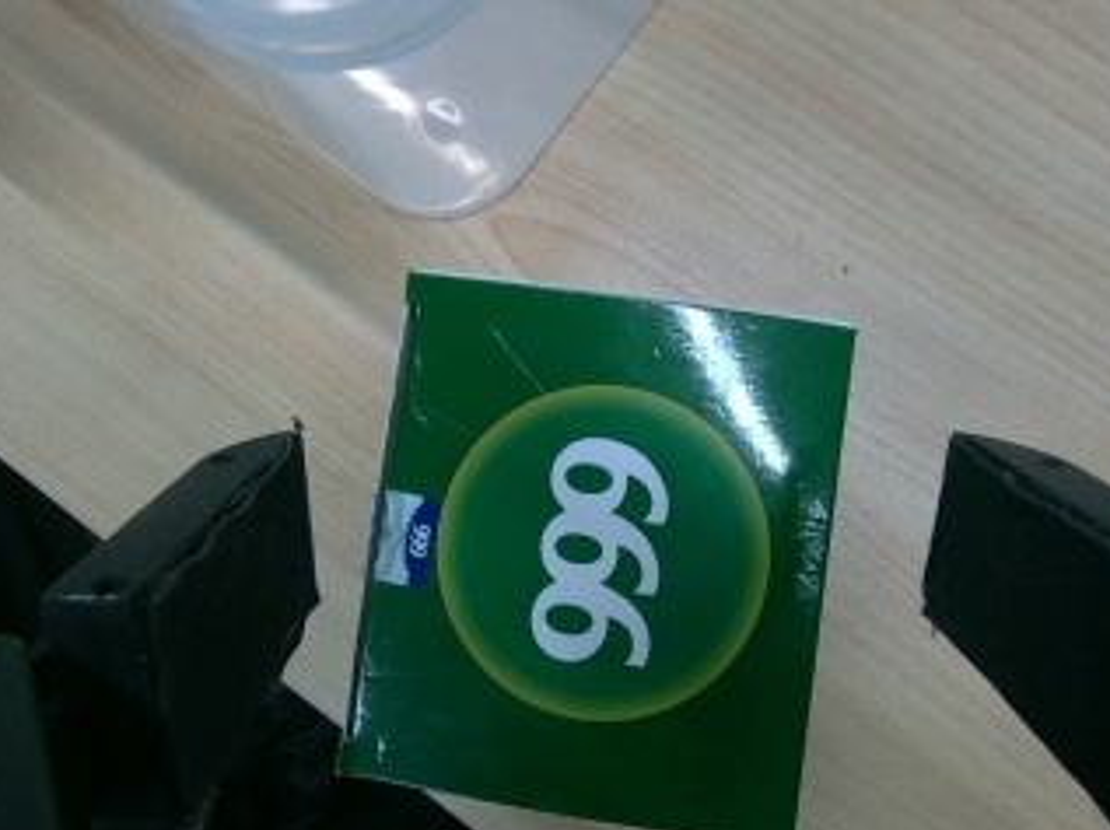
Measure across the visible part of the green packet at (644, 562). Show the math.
Physical size ≈ 7.2 cm
Edge pixels: (376, 529), (820, 585)
Size in the image = √((820 - 376)² + (585 - 529)²) = 448 px
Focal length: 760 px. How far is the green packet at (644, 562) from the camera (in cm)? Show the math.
Distance = focal length · physical size / size in the image = 760 · 7.2 / 448 = 12.2 cm
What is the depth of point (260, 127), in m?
0.212
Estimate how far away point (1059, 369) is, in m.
0.194
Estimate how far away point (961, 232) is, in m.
0.198
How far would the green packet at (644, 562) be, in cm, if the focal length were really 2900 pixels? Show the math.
Distance = focal length · physical size / size in the image = 2900 · 7.2 / 448 = 46.6 cm
